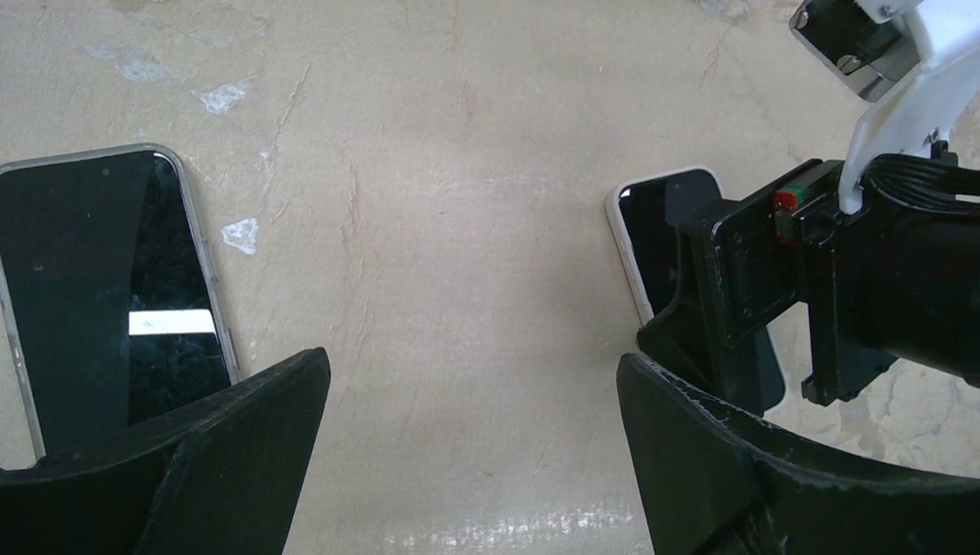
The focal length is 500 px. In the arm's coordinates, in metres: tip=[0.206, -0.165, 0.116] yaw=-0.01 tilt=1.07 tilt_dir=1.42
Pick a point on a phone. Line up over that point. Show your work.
Phone: at (120, 338)
Spot straight below the gripper: (424, 372)
Offset right in the picture ≈ -0.129 m
Offset up in the picture ≈ 0.012 m
Picture right, in the arm's axes = (cos(yaw), sin(yaw)) = (cos(-0.01), sin(-0.01)) = (1.000, -0.010)
Picture up, in the arm's axes = (-sin(yaw), cos(yaw)) = (0.010, 1.000)
Move = offset right × picture right + offset up × picture up = -0.129 × (1.000, -0.010) + 0.012 × (0.010, 1.000) = (-0.129, 0.013) m
Target = tip + move = (0.206, -0.165) + (-0.129, 0.013) = (0.077, -0.152) m
Distance to move = √((-0.129)² + 0.013²) = 0.130 m
Lined up already (within 0.02 m)? 0.130 ≥ 0.02, so no
